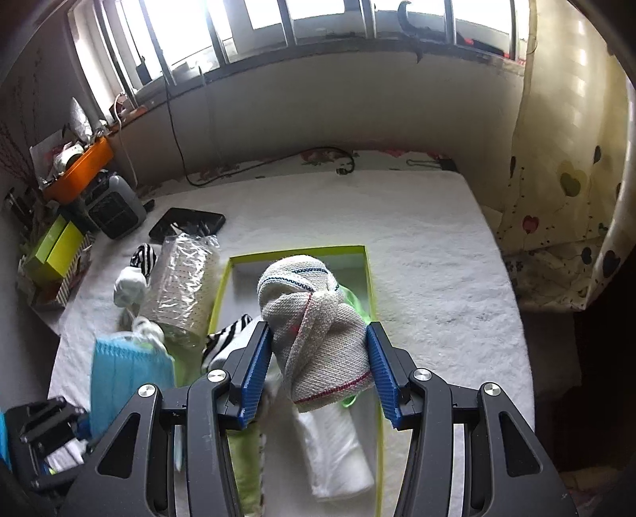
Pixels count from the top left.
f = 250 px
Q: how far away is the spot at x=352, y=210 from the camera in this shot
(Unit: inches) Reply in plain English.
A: Relative to the camera, the spot at x=352, y=210 sits at a depth of 12.8 inches.
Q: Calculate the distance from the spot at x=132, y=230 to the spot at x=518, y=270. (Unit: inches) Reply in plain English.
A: From the spot at x=132, y=230 to the spot at x=518, y=270 it is 33.1 inches.
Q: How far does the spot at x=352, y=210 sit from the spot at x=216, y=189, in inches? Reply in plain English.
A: The segment joining the spot at x=216, y=189 and the spot at x=352, y=210 has a length of 10.7 inches.
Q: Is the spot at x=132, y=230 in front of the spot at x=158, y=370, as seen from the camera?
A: No
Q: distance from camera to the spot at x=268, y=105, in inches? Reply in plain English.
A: The depth of the spot at x=268, y=105 is 15.2 inches.
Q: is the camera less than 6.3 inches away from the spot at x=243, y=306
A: No
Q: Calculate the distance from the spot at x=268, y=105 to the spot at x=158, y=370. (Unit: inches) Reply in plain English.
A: The spot at x=158, y=370 lies at a distance from the spot at x=268, y=105 of about 18.1 inches.
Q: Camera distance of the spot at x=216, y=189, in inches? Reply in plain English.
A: The distance between the camera and the spot at x=216, y=189 comes out to 16.9 inches.
